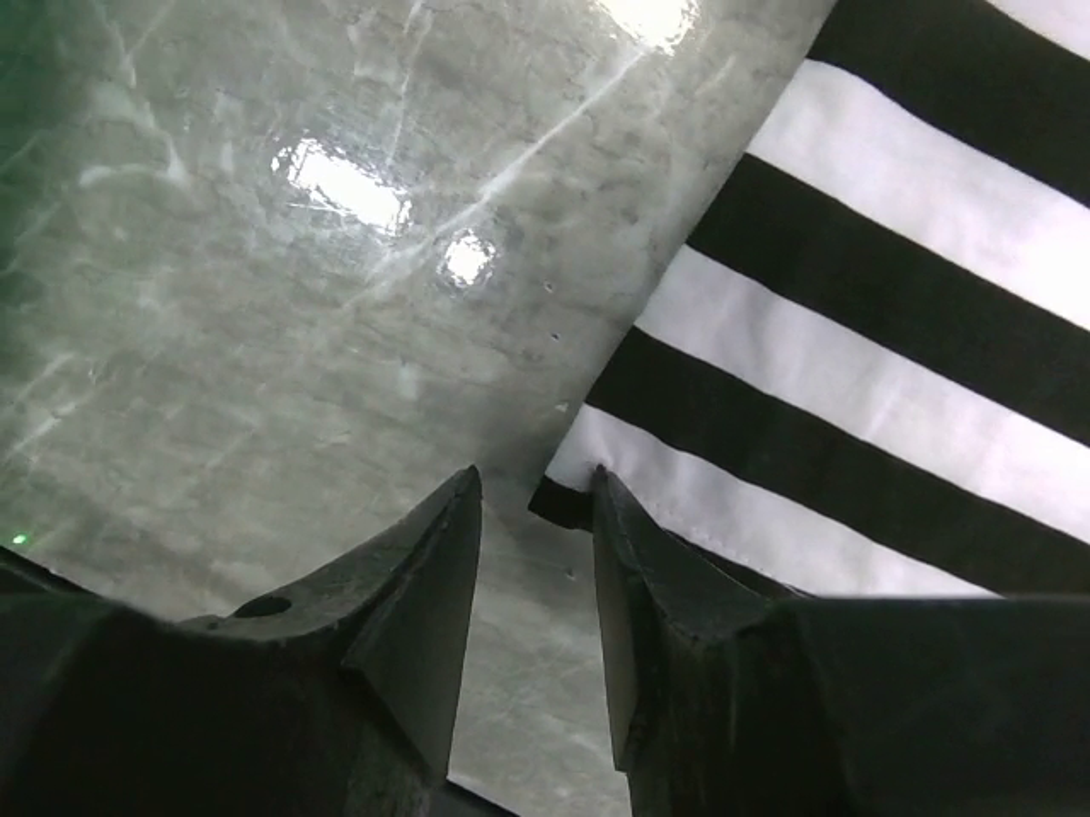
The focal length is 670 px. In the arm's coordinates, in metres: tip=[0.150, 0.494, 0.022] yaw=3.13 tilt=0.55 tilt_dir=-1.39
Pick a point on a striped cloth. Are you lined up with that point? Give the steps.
Striped cloth: pixel (842, 400)
Spot straight below the gripper: (538, 477)
Offset right in the picture: about 0.065 m
Offset up in the picture: about 0.021 m
Picture right, in the arm's axes = (cos(yaw), sin(yaw)) = (cos(3.13), sin(3.13)) = (-1.000, 0.012)
Picture up, in the arm's axes = (-sin(yaw), cos(yaw)) = (-0.012, -1.000)
Move = offset right * picture right + offset up * picture up = 0.065 * (-1.000, 0.012) + 0.021 * (-0.012, -1.000) = (-0.065, -0.020) m
Goal = tip + move = (0.150, 0.494) + (-0.065, -0.020) = (0.085, 0.474) m
Distance to move = sqrt((-0.065)^2 + (-0.020)^2) = 0.068 m
Lined up (within 0.02 m)? 0.068 >= 0.02, so no
